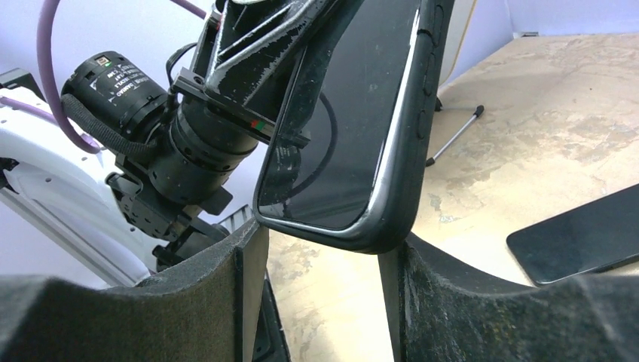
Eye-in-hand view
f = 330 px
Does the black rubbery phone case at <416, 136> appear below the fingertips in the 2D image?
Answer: No.
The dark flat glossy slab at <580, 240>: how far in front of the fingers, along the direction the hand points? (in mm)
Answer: Roughly 66 mm.
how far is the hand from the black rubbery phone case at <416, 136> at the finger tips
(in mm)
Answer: Around 76 mm, I'd say.
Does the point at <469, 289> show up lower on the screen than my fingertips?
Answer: Yes.
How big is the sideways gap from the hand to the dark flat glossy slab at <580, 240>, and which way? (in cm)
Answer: From here, 23.8 cm right.
